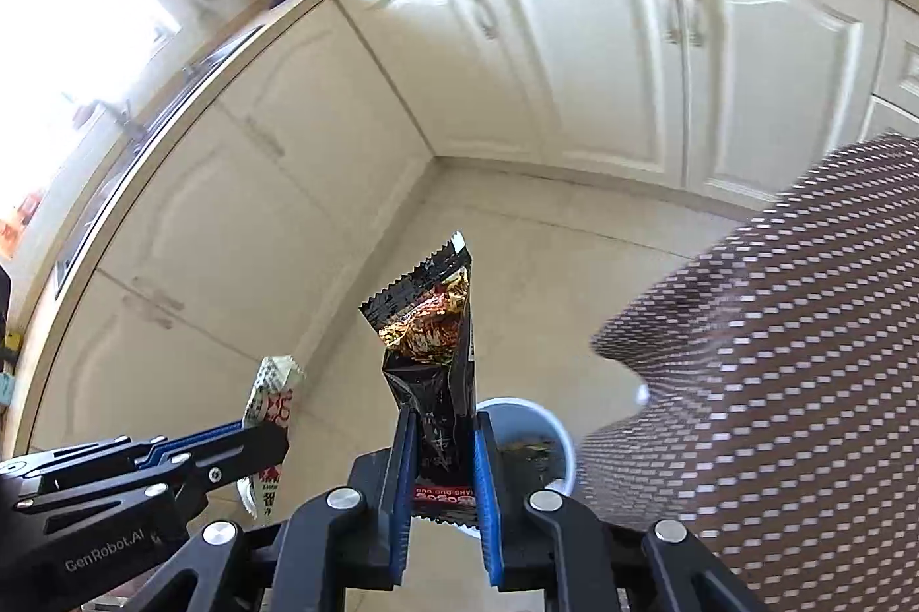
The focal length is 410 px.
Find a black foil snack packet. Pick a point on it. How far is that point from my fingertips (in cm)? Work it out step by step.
Where the fingertips would meet: at (444, 431), depth ~ 12.9 cm
Black foil snack packet: at (421, 316), depth ~ 12.9 cm
Ahead = object depth - fingertip depth = 12.9 - 12.9 = 0.0 cm
Right of the fingertips ~ -0.7 cm
Down from the fingertips ~ -3.7 cm
Distance = sqrt(ahead**2 + right**2 + down**2) = sqrt(0.0**2 + (-0.7)**2 + (-3.7)**2) = 3.8 cm
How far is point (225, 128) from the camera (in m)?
0.722
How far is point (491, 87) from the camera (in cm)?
92.3
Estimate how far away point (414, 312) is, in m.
0.131
